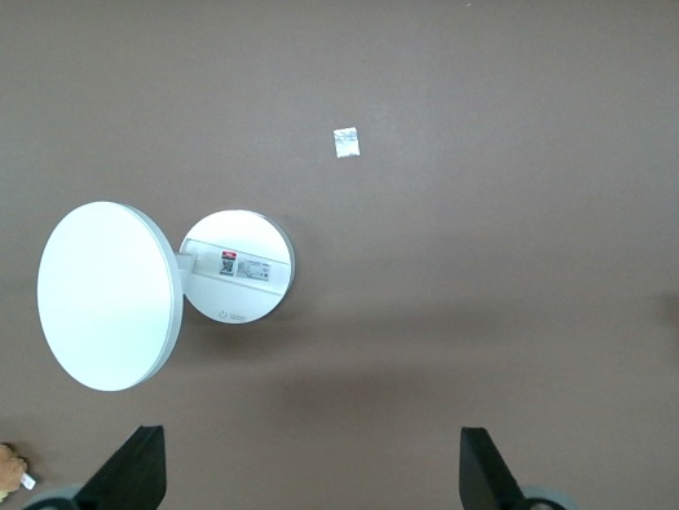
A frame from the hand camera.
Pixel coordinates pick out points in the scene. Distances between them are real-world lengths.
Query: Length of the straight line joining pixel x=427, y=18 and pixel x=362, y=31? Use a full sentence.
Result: In the real scene, pixel x=427, y=18 and pixel x=362, y=31 are separated by 0.070 m, point to point.
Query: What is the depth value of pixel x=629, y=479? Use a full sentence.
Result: The depth at pixel x=629, y=479 is 0.562 m.
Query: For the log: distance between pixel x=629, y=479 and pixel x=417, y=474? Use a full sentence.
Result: The 3D distance between pixel x=629, y=479 and pixel x=417, y=474 comes to 0.241 m.
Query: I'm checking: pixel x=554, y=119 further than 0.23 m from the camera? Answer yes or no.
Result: Yes
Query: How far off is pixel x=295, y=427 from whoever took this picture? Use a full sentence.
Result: From where the picture was taken, pixel x=295, y=427 is about 0.566 m away.
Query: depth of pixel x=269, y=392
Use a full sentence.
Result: The distance from the camera to pixel x=269, y=392 comes out to 0.564 m.
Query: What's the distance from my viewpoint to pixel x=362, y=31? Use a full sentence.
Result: Seen from the camera, pixel x=362, y=31 lies at a depth of 0.530 m.
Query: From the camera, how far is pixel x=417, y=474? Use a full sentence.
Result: From the lens, pixel x=417, y=474 is about 0.567 m away.
